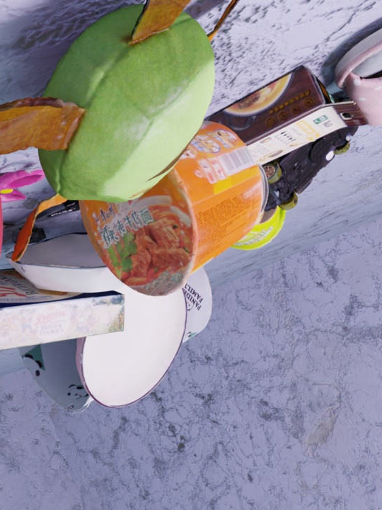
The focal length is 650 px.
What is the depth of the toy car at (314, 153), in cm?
73.2
